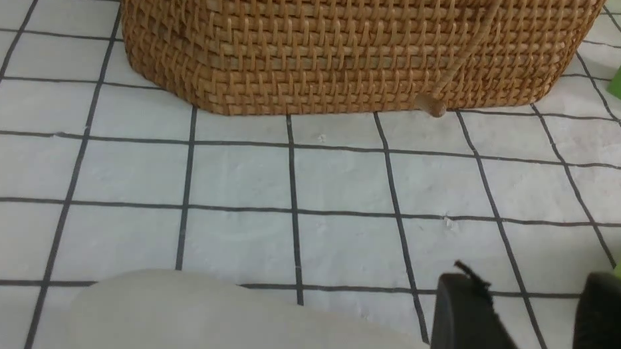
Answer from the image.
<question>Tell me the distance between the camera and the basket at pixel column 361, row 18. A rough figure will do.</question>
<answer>approx. 0.27 meters</answer>
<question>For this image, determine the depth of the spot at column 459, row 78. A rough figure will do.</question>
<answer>approx. 0.31 meters</answer>
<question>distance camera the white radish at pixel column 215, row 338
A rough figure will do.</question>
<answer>approx. 0.22 meters</answer>
